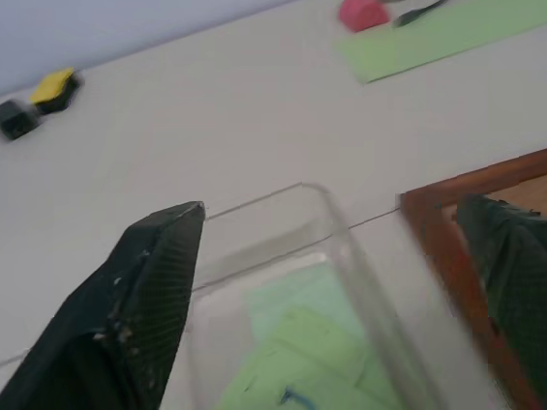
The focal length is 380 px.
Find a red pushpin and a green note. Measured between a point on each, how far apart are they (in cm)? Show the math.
Red pushpin: at (361, 13), depth ≈ 42.7 cm
Green note: at (380, 52), depth ≈ 39.1 cm
Gap across the image ≈ 5.9 cm
Depth gap = 42.7 - 39.1 = 3.6 cm
Distance = sqrt(gap across the image^2 + depth gap^2) = sqrt(5.9^2 + 3.6^2) = 6.9 cm
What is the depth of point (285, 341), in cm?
19.1
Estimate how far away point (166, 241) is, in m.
0.075
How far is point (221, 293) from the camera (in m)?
0.218
